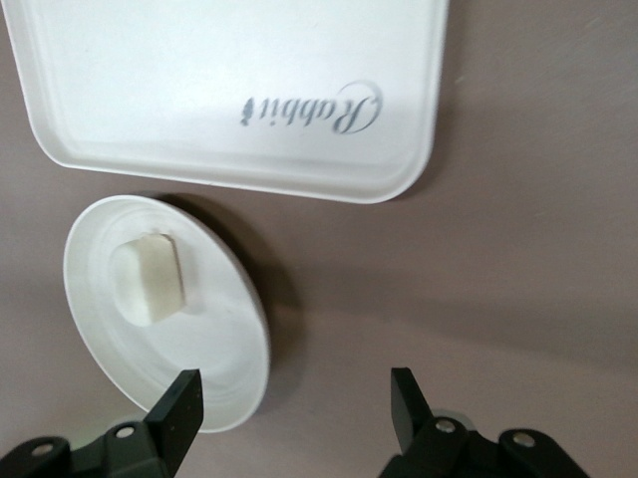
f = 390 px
range to point (289, 202)	24.6 cm
estimated depth of the bun seen at (148, 279)	27.7 cm
point (392, 205) depth	21.9 cm
